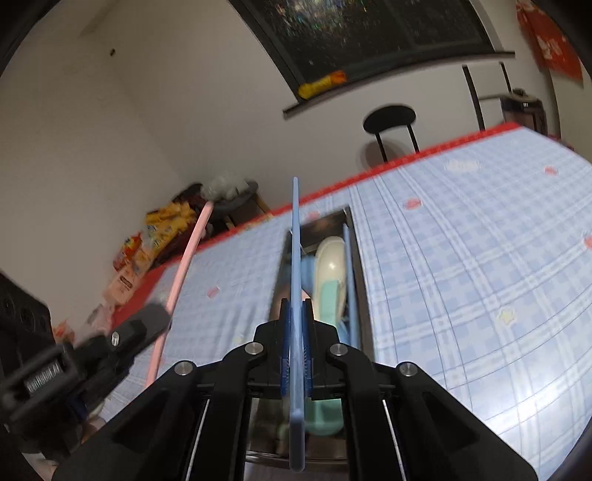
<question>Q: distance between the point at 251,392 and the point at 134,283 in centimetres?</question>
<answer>approx. 85.7 cm</answer>
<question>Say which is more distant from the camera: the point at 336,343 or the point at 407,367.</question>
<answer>the point at 336,343</answer>
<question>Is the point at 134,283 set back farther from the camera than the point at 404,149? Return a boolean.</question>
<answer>false</answer>
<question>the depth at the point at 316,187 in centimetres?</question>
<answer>approx. 122.4 cm</answer>
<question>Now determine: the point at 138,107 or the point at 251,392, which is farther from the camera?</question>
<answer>the point at 138,107</answer>
